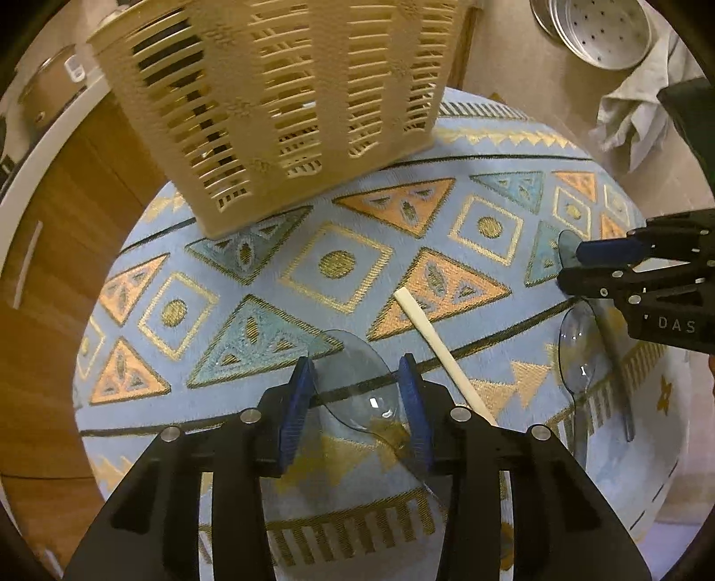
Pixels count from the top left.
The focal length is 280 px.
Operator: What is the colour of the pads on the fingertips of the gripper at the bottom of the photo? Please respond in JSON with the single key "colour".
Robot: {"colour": "blue"}
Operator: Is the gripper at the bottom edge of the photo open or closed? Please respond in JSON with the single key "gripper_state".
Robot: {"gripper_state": "open"}
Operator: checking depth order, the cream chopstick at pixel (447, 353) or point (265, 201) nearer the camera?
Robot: the cream chopstick at pixel (447, 353)
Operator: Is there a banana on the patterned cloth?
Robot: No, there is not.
